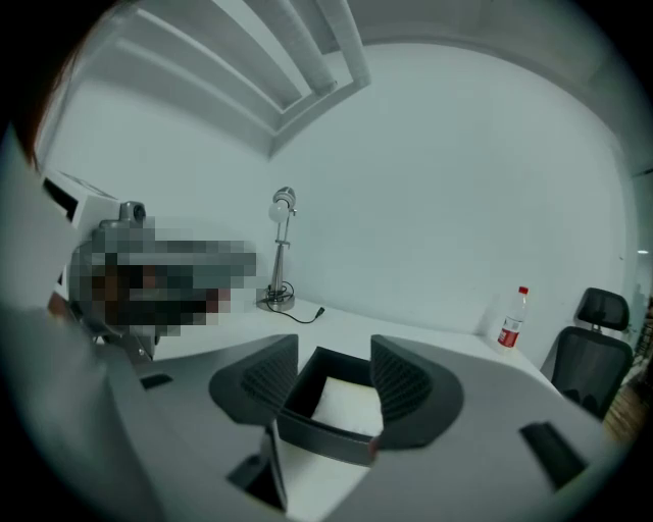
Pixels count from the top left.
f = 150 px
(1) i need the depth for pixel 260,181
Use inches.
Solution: Around 28.9in
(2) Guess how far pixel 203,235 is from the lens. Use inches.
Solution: Around 20.4in
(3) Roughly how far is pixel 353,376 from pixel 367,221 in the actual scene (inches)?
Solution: Around 19.7in
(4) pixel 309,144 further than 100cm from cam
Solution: No
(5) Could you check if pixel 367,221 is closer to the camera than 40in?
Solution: Yes
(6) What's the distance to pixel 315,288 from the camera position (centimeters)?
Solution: Around 66.1cm
